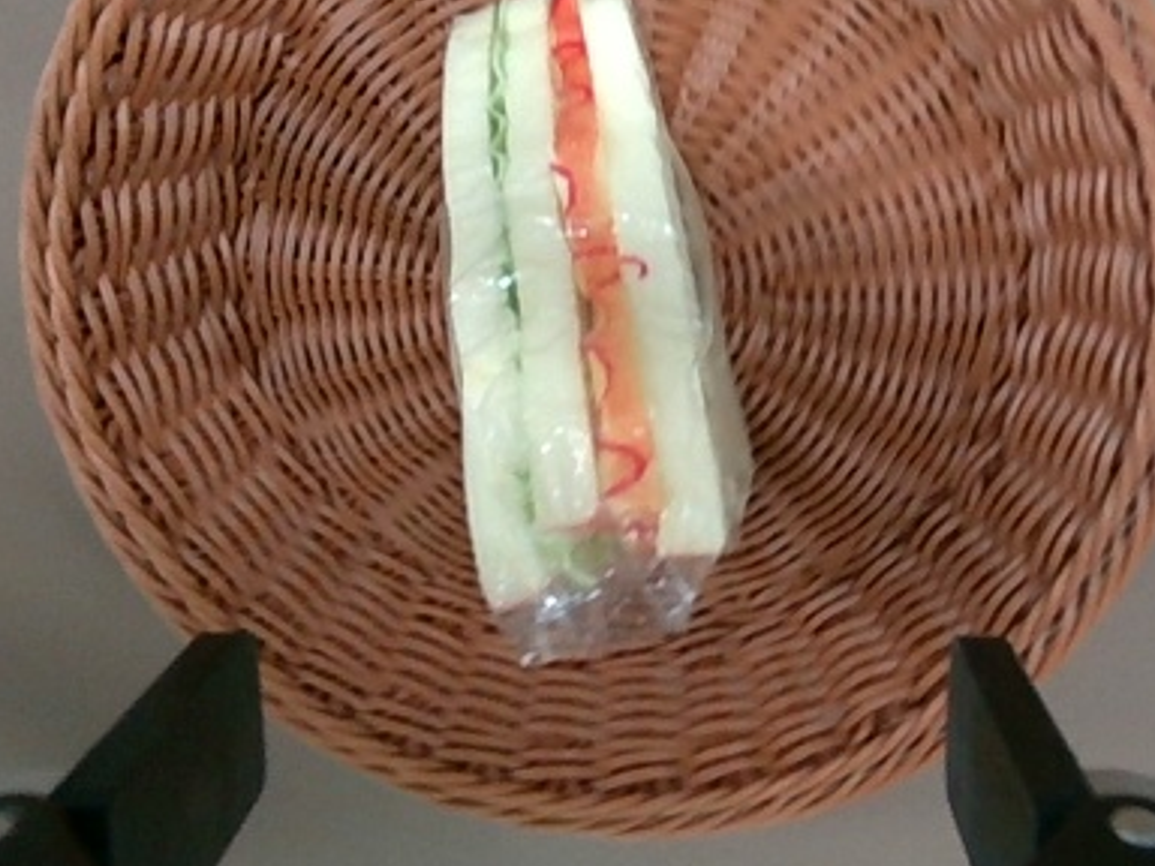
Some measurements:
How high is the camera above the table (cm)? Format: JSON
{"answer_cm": 32.6}

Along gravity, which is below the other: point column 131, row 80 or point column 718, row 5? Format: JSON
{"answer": "point column 718, row 5"}

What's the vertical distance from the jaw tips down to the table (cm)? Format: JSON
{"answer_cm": 18.0}

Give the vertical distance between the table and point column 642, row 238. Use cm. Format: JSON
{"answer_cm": 8.8}

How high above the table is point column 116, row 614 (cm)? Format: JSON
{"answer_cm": 0.0}

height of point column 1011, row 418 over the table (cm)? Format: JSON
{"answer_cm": 2.1}

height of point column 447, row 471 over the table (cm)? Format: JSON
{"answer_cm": 1.5}

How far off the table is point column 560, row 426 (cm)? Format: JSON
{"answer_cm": 11.8}

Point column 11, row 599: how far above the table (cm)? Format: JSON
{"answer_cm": 0.0}

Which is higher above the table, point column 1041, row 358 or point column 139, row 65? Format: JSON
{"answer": "point column 139, row 65"}

